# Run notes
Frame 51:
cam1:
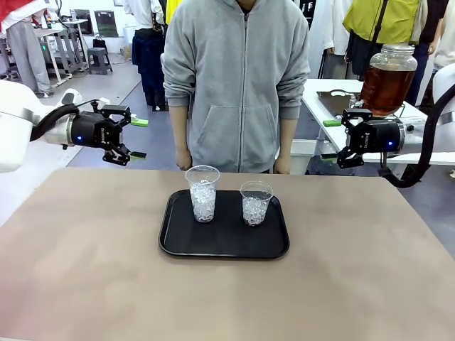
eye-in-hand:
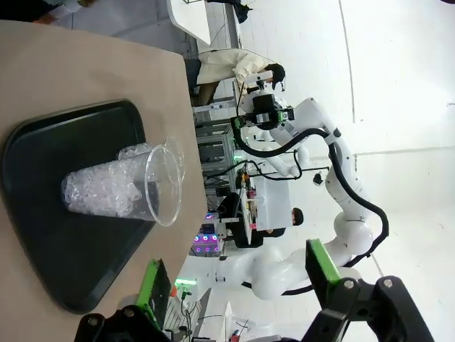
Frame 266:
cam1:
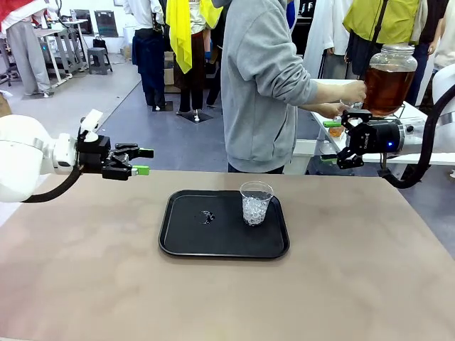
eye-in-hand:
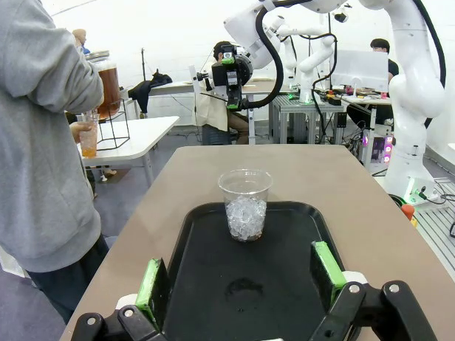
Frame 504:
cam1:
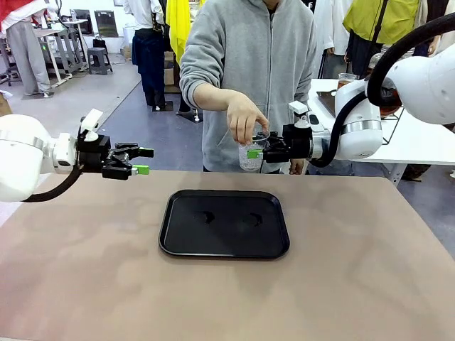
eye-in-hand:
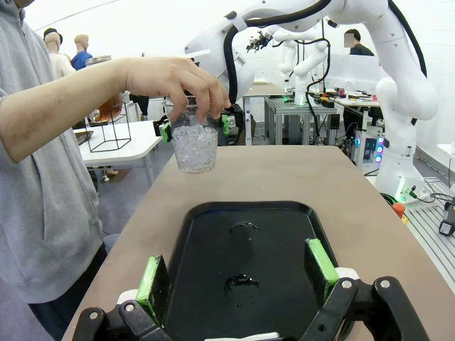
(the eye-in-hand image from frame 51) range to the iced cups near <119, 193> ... 0.9 ft
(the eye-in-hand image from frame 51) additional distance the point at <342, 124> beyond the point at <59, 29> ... 11.1 ft
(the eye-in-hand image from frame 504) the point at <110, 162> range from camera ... 2.9 ft
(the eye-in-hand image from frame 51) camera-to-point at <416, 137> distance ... 11.2 ft
